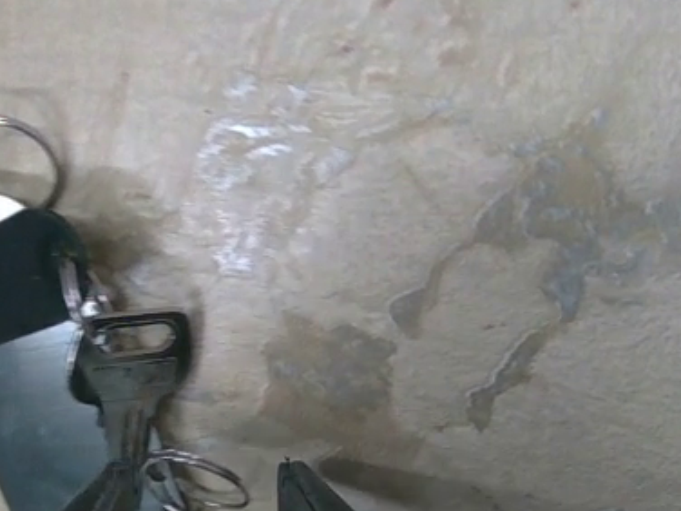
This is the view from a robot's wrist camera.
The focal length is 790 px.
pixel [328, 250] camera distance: 5.4 in.
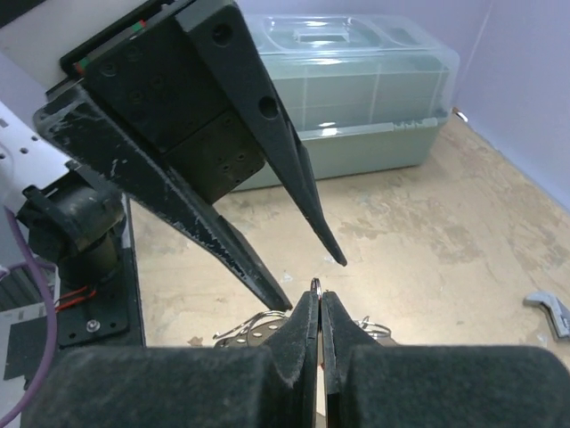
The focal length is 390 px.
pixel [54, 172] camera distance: 15.9 in.
